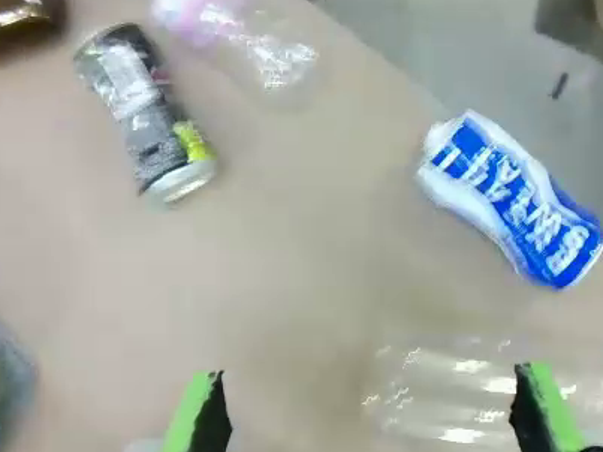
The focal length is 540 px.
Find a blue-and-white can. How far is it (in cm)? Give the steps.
Position in the image: (475, 169)
Edges: (429, 132), (590, 267)
Size in pixels = √((590 - 429)² + (267 - 132)²) = 210 px
Physical size ≈ 13.3 cm
Distance = focal length × physical size / size in pixels = 540 × 13.3 / 210 = 34.2 cm
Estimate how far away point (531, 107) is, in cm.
129.4
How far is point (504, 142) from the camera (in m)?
0.324
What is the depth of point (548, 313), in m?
0.367
